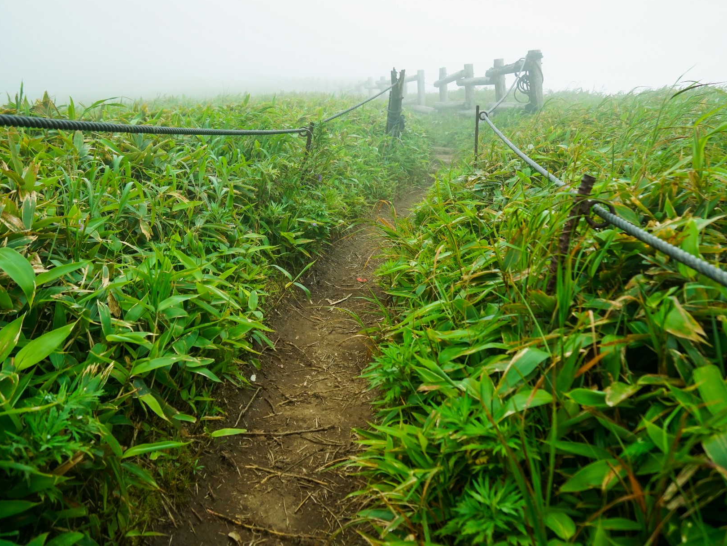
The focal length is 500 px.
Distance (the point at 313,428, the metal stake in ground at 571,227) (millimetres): 1552
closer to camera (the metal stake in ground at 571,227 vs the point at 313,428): metal stake in ground at 571,227
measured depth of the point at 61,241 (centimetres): 248
